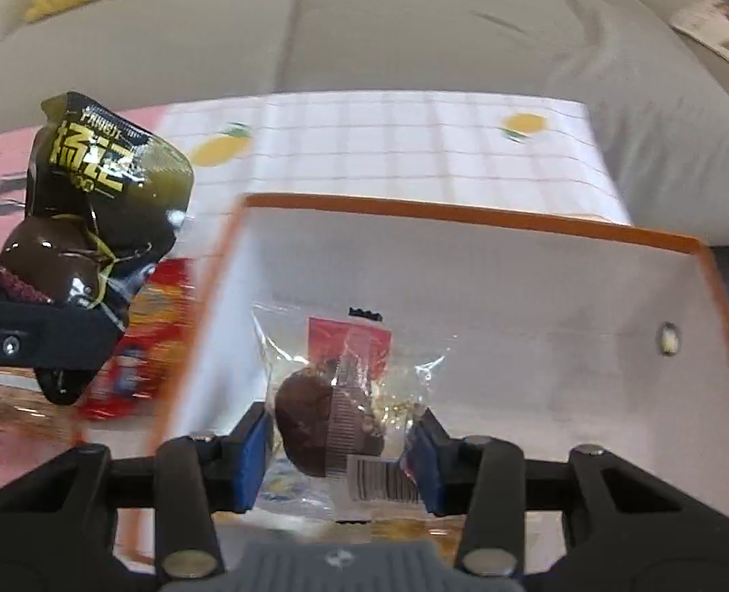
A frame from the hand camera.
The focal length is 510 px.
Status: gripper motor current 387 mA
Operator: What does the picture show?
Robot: A gripper holds a clear-wrapped brown snack over a white box with an orange rim, while another gripper at the left holds a black snack packet, with a checked cloth and a sofa behind.
Operator: Of the two, pixel 505,185 and the white box near 555,314, which is closest to the camera?
Robot: The white box near 555,314 is closest.
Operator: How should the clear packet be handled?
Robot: Grip it gently by its sides so the food inside isn't crushed and the wrapper doesn't tear.
Operator: What distance separates the black-wrapped egg snack near 103,203 from the camera?
Robot: 5.6 inches from the camera.
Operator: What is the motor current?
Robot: The gripper motor current is 387 mA.
Operator: Could you estimate how far pixel 7,225 is from the camera?
Robot: About 17.8 inches from the camera.
